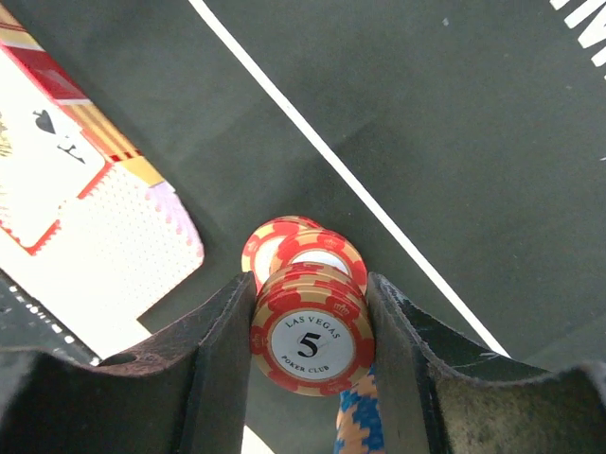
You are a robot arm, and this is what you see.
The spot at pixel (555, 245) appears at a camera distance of 164 millimeters.
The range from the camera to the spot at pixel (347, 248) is 163 millimeters.
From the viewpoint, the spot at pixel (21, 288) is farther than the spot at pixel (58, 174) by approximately 50 millimeters.
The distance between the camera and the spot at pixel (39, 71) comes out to 163 millimeters.
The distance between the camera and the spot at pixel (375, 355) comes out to 139 millimeters.
